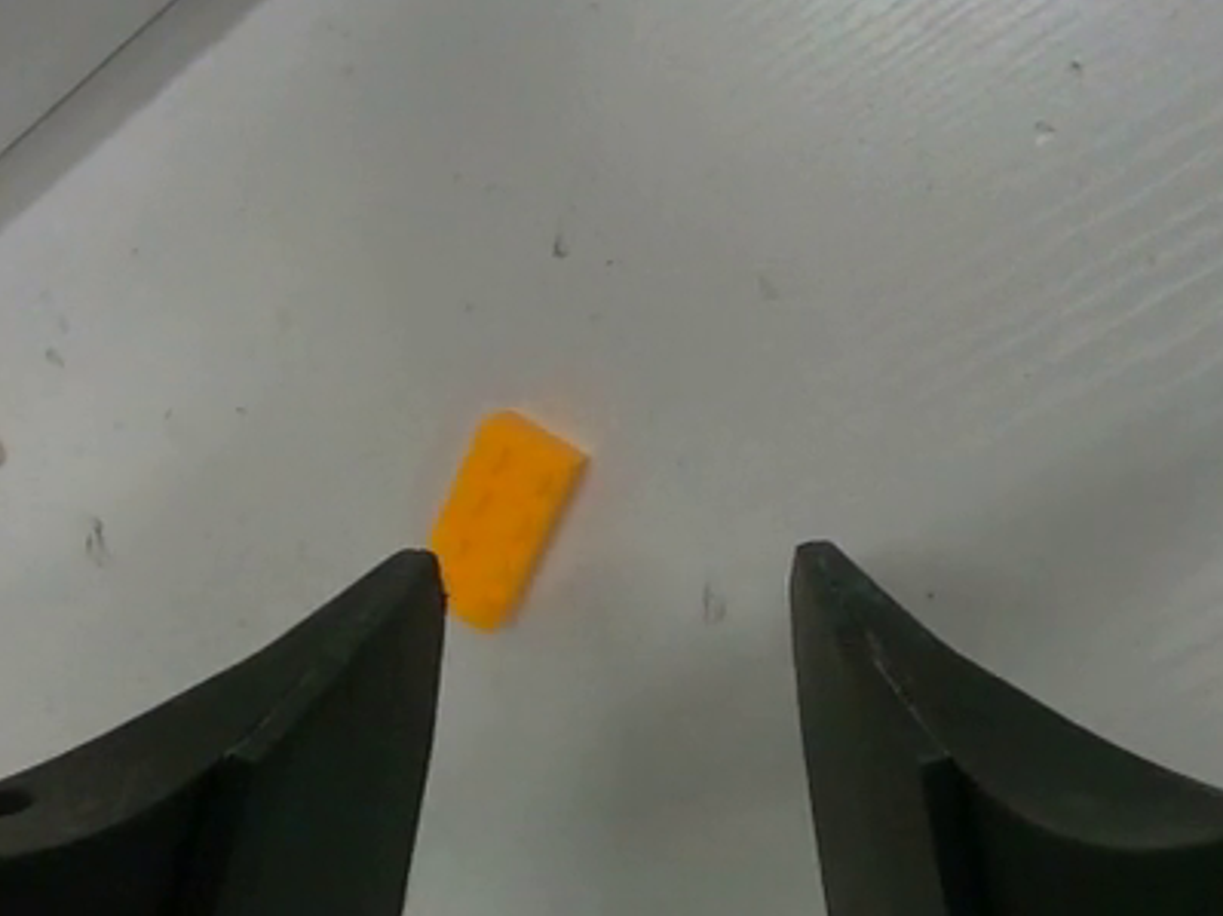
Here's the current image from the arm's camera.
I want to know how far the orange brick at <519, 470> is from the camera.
Along the camera's viewing axis, the orange brick at <519, 470> is 19.0 centimeters out.

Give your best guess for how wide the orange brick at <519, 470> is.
The span of the orange brick at <519, 470> from edge to edge is 1.7 centimeters.

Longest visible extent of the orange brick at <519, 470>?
In the real world, the longest dimension of the orange brick at <519, 470> is about 3.2 centimeters.

